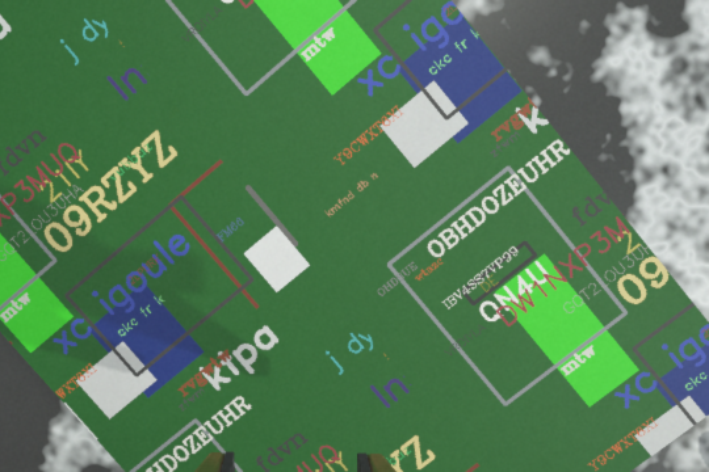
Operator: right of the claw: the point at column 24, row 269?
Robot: No.
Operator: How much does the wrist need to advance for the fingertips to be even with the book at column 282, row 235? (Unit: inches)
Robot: The book at column 282, row 235 is 1.3 in ahead.
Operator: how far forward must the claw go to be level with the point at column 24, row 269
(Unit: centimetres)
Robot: 3.4 cm in the pointing direction.
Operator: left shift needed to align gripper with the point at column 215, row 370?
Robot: Yes.
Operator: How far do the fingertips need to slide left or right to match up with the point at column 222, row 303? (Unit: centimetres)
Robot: About 2.1 cm left, I think.
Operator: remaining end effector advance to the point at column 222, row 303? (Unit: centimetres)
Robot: About 3.3 cm.
